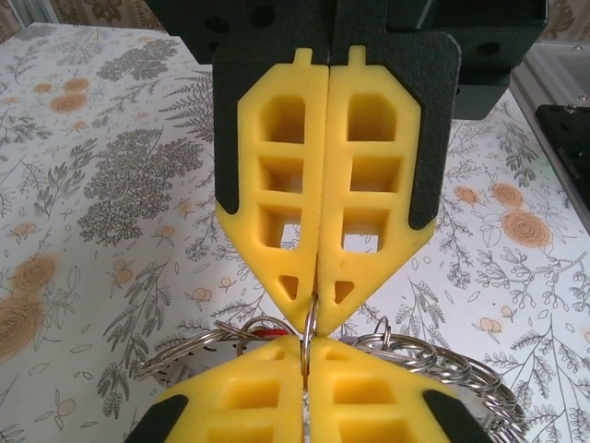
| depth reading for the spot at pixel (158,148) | 36 cm. |
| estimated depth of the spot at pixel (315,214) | 8 cm. |
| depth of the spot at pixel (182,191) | 32 cm. |
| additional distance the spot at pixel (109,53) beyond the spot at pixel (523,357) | 27 cm. |
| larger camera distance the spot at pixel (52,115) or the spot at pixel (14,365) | The spot at pixel (52,115). |
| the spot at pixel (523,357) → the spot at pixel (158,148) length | 36 cm. |
